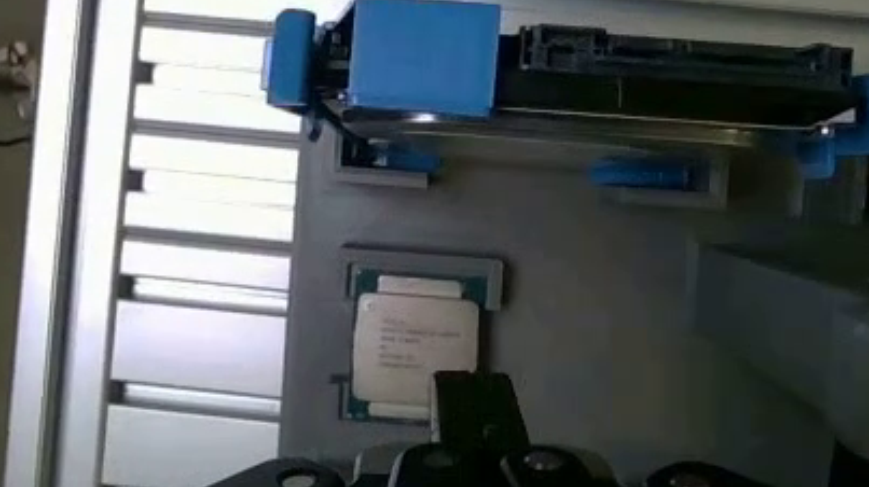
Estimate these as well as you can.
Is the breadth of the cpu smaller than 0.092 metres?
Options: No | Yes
Yes
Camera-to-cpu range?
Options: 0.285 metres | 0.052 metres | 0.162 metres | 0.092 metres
0.285 metres
